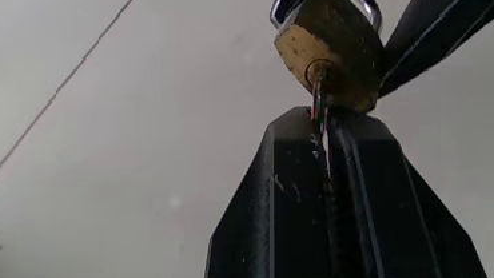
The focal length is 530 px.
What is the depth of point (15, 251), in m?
0.197
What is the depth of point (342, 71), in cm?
9.9
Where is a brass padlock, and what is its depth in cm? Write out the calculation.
Pixel: (327, 40)
Edge pixels: (294, 10), (377, 93)
Apparent span = √((377 − 294)² + (93 − 10)²) = 117 px
Physical span ≈ 2.3 cm
Distance = focal length × physical span / apparent span = 530 × 2.3 / 117 = 10.4 cm
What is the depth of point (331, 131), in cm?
8.4
